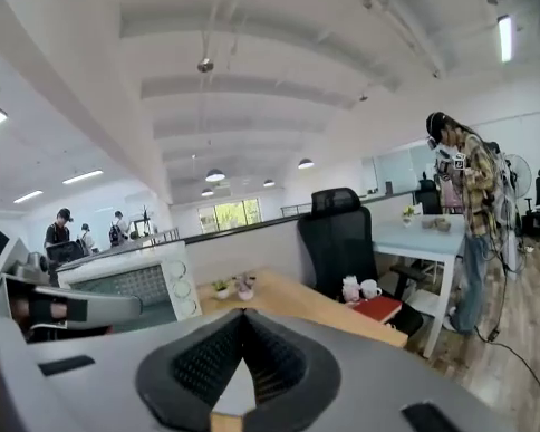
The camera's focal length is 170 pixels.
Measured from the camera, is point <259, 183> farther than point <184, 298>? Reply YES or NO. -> YES
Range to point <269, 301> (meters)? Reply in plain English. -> Approximately 0.59 meters.
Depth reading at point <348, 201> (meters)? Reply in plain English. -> Roughly 1.10 meters.
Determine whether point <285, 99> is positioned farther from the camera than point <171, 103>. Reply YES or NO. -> YES
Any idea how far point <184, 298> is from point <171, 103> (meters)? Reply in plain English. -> approx 3.80 meters
